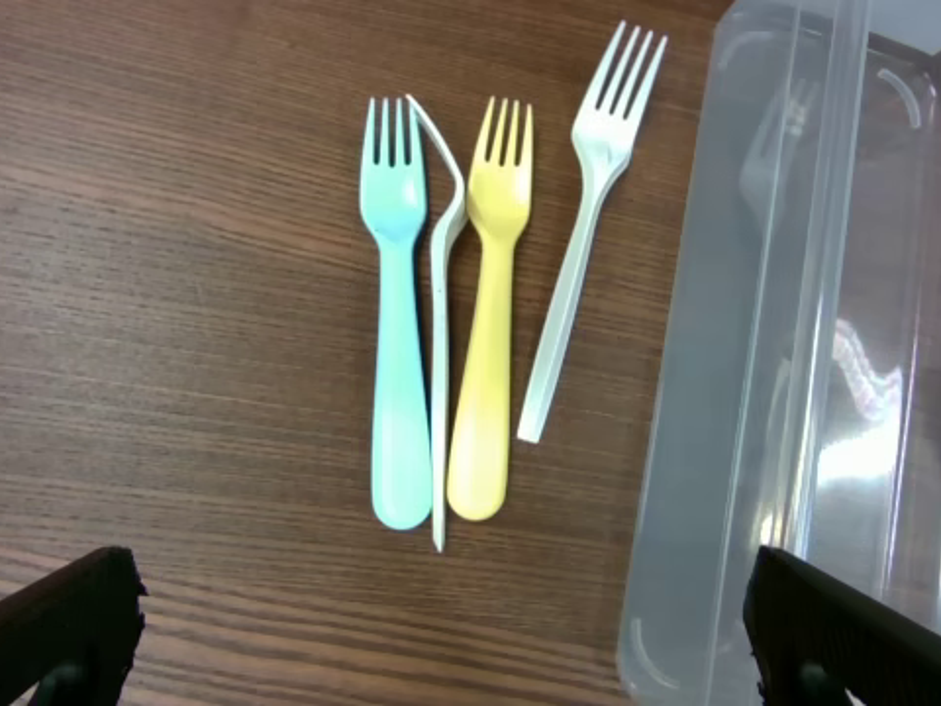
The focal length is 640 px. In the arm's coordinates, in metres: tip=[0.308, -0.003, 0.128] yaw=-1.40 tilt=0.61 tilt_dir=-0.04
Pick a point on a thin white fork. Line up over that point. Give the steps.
Thin white fork: at (608, 118)
Going straight down, the gripper lands at: (386, 499)
Gap right in the picture ≈ 0.086 m
Gap up in the picture ≈ 0.154 m
Picture right, in the arm's axes = (cos(yaw), sin(yaw)) = (cos(-1.40), sin(-1.40)) = (0.170, -0.985)
Picture up, in the arm's axes = (-sin(yaw), cos(yaw)) = (0.985, 0.170)
Move = gap right × picture right + gap up × picture up = 0.086 × (0.170, -0.985) + 0.154 × (0.985, 0.170) = (0.166, -0.059) m
New position = tip + move = (0.308, -0.003) + (0.166, -0.059) = (0.474, -0.062) m
Distance to move = √(0.166² + (-0.059)²) = 0.176 m
Already lined up (within 0.02 m)? 0.176 ≥ 0.02, so no
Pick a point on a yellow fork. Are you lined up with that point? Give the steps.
Yellow fork: at (498, 185)
Going straight down, the gripper lands at: (386, 499)
Gap right in the picture ≈ 0.040 m
Gap up in the picture ≈ 0.121 m
Picture right, in the arm's axes = (cos(yaw), sin(yaw)) = (cos(-1.40), sin(-1.40)) = (0.170, -0.985)
Picture up, in the arm's axes = (-sin(yaw), cos(yaw)) = (0.985, 0.170)
Move = gap right × picture right + gap up × picture up = 0.040 × (0.170, -0.985) + 0.121 × (0.985, 0.170) = (0.126, -0.019) m
New position = tip + move = (0.308, -0.003) + (0.126, -0.019) = (0.434, -0.022) m
Distance to move = √(0.126² + (-0.019)²) = 0.127 m
Lined up (within 0.02 m)? 0.127 ≥ 0.02, so no
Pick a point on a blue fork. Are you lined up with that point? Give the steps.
Blue fork: at (395, 183)
Going straight down, the gripper lands at: (386, 499)
Gap right in the picture ≈ 0.000 m
Gap up in the picture ≈ 0.118 m
Picture right, in the arm's axes = (cos(yaw), sin(yaw)) = (cos(-1.40), sin(-1.40)) = (0.170, -0.985)
Picture up, in the arm's axes = (-sin(yaw), cos(yaw)) = (0.985, 0.170)
Move = gap right × picture right + gap up × picture up = 0.000 × (0.170, -0.985) + 0.118 × (0.985, 0.170) = (0.116, 0.020) m
New position = tip + move = (0.308, -0.003) + (0.116, 0.020) = (0.424, 0.017) m
Distance to move = √(0.116² + 0.020²) = 0.118 m
Lined up (within 0.02 m)? 0.118 ≥ 0.02, so no
